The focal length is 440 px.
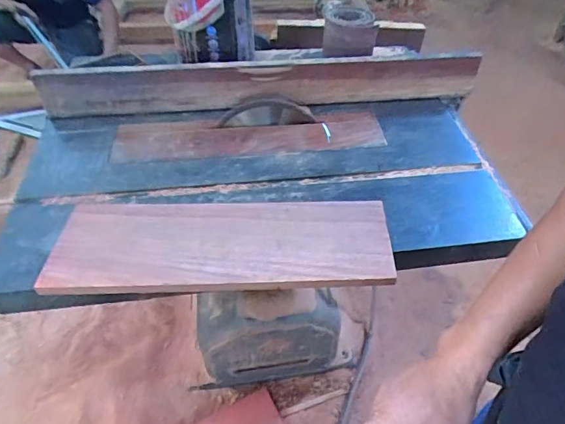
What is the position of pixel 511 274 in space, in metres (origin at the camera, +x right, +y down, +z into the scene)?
(0.225, 0.061, 0.414)

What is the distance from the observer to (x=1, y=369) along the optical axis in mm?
1352

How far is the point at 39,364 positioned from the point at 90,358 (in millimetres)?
160

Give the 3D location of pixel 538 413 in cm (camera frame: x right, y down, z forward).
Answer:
(18.2, 14.4, 29.9)

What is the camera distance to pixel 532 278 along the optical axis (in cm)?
39.3

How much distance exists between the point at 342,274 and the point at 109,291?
1.025ft

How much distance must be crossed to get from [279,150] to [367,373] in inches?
35.11

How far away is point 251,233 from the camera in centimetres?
66.0

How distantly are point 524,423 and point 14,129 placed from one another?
2406mm

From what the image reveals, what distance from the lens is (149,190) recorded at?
0.74 meters

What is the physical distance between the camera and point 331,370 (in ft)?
4.27

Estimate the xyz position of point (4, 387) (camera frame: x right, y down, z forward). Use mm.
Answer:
(-787, 500, 1318)

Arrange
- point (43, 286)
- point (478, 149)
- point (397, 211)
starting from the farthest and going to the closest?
1. point (478, 149)
2. point (397, 211)
3. point (43, 286)

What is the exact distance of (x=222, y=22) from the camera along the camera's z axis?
35.84 inches

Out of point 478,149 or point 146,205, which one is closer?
point 146,205

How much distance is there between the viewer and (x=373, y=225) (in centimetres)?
66.7

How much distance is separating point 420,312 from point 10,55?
2374 millimetres

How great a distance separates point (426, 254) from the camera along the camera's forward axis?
66.0 cm

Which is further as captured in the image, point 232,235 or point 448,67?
point 448,67

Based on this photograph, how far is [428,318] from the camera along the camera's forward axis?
149.7cm

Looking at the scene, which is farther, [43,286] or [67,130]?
[67,130]

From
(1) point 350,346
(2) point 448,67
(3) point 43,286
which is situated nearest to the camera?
(3) point 43,286

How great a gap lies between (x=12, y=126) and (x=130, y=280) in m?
1.97
